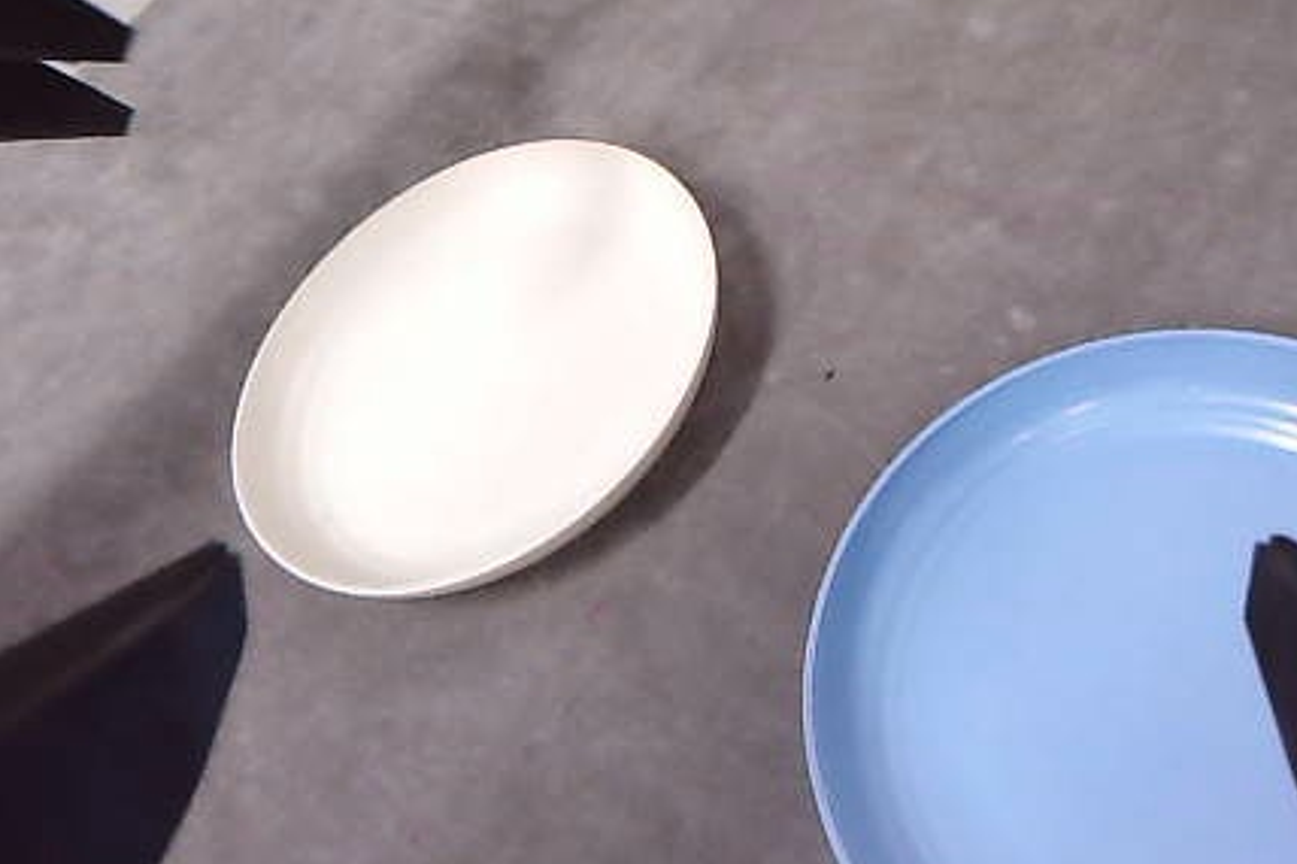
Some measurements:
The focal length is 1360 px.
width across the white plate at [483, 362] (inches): 8
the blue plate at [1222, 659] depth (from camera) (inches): 14
